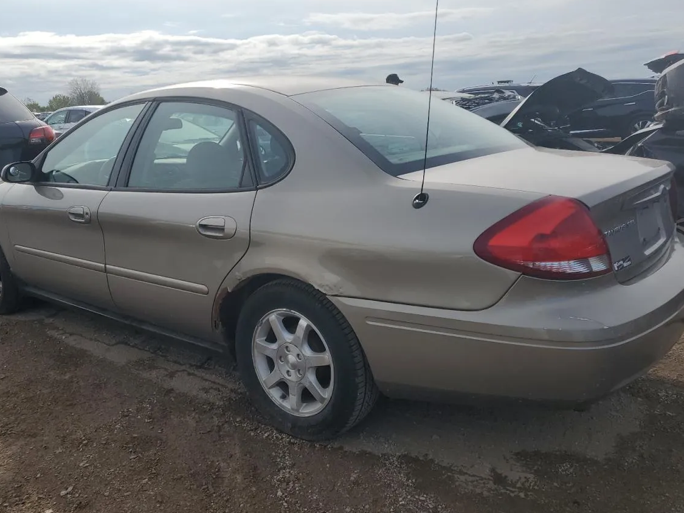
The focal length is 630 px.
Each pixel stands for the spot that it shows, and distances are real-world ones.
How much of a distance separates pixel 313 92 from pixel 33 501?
207 cm

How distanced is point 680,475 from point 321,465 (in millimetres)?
1356

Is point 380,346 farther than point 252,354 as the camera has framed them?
No

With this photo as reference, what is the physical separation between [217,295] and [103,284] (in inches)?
37.6

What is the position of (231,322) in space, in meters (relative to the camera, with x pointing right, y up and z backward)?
(-0.52, -0.31, -2.93)

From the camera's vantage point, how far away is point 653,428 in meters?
2.73

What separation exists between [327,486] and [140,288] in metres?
1.44

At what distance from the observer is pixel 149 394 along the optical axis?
317 centimetres

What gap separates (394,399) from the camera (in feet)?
10.00

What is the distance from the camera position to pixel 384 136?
2696 mm

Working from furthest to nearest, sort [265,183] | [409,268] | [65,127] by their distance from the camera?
[65,127] → [265,183] → [409,268]

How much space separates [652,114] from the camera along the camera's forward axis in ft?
34.5

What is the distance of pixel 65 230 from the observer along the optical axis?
3.56 meters

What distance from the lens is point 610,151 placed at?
6.39m

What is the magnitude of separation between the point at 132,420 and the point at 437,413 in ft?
4.65

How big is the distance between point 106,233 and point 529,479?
2348 millimetres

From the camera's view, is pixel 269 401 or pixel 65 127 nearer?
pixel 269 401

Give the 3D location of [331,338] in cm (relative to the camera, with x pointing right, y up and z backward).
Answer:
(-4, -32, -247)

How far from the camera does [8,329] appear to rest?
412 cm

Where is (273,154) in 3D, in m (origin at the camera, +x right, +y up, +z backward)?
(-0.30, 0.44, -2.70)

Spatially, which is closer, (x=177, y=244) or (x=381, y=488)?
(x=381, y=488)

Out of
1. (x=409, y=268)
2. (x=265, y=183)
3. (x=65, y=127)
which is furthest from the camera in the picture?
(x=65, y=127)

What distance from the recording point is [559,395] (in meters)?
2.14
